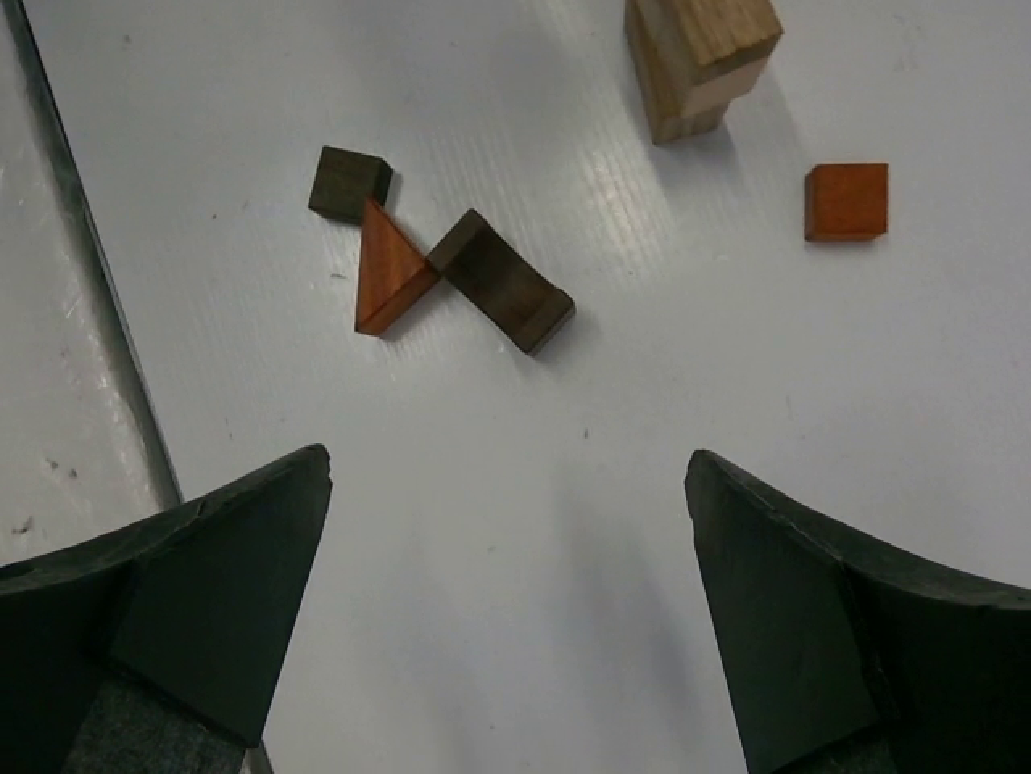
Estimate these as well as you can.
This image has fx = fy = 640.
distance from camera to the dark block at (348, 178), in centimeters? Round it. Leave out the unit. 28
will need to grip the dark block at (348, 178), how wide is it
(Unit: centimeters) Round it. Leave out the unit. 3
